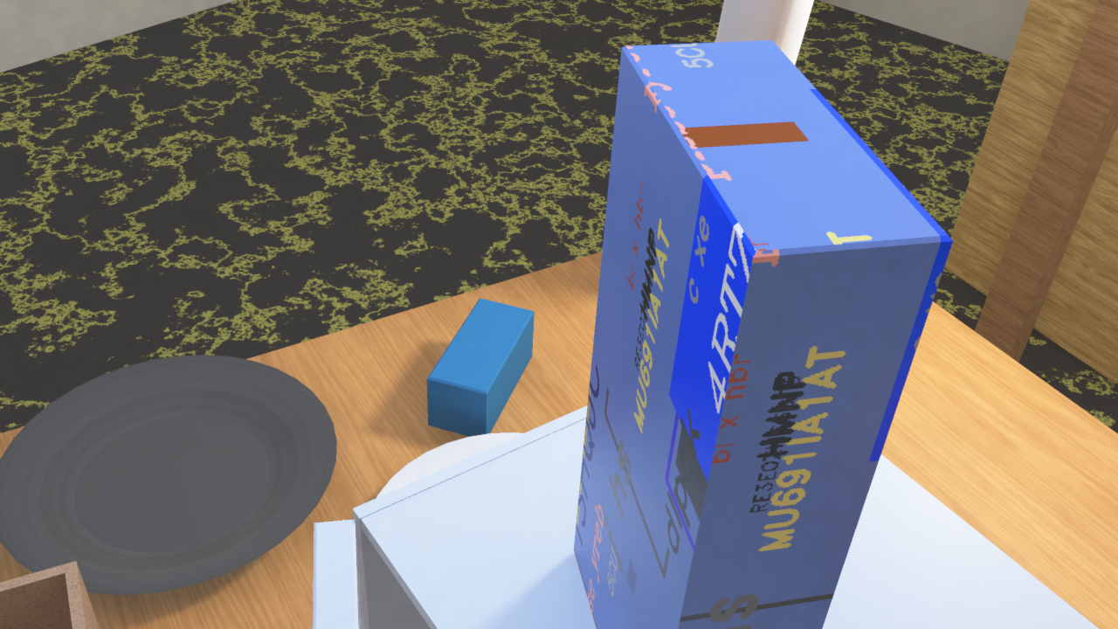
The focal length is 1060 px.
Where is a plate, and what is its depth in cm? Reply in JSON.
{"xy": [166, 473], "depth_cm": 71.5}
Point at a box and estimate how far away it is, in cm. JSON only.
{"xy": [741, 342], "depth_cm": 19.5}
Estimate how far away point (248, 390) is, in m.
0.77
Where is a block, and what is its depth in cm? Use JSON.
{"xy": [480, 369], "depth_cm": 75.1}
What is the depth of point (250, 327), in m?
2.02
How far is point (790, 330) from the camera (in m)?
0.20
